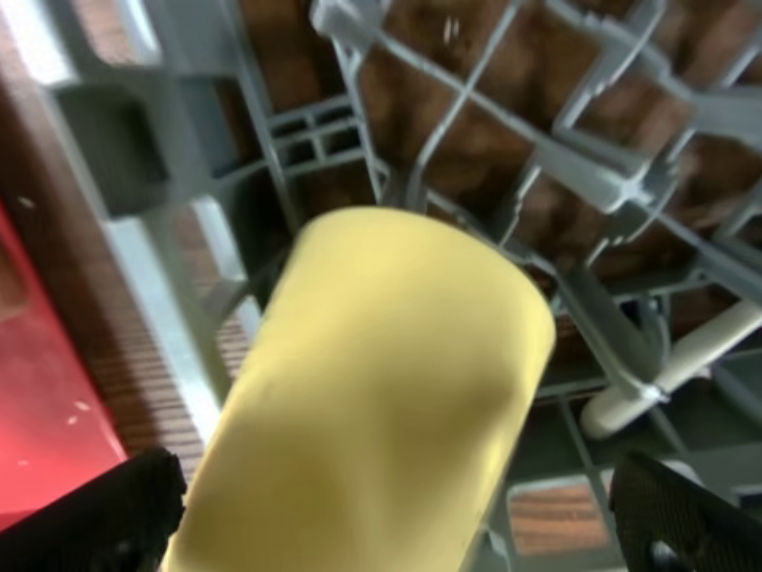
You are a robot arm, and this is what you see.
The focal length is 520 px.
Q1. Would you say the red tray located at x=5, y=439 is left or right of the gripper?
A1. Left, that's it.

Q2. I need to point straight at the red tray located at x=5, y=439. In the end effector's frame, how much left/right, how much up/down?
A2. Move the gripper 206 mm left and 115 mm down.

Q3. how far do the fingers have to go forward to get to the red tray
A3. Estimated 138 mm.

